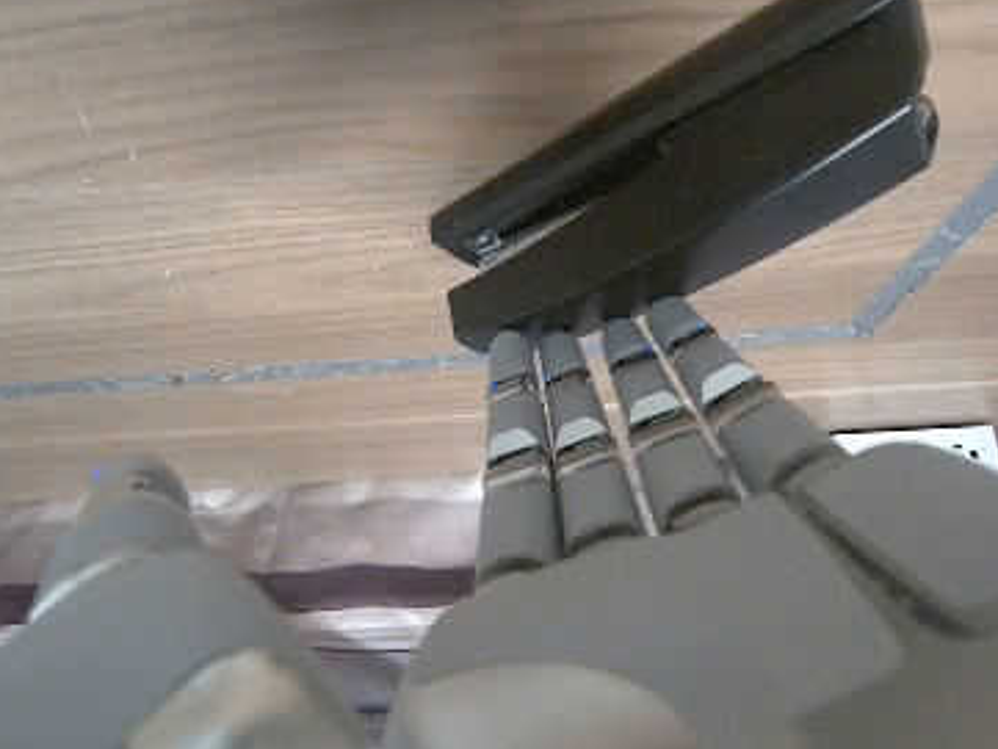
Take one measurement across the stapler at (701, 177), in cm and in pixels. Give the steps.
Actual span: about 5.2 cm
Edge pixels: (645, 85), (752, 262)
Span in the image = sqrt((752 - 645)^2 + (262 - 85)^2) = 207 px
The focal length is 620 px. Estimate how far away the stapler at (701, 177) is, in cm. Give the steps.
Depth = focal length * actual span / span in the image = 620 * 5.2 / 207 = 15.6 cm
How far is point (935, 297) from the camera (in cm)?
29.6
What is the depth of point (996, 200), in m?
0.23
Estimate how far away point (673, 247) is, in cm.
15.5
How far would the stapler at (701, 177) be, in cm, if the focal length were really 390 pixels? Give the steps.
Depth = focal length * actual span / span in the image = 390 * 5.2 / 207 = 9.8 cm
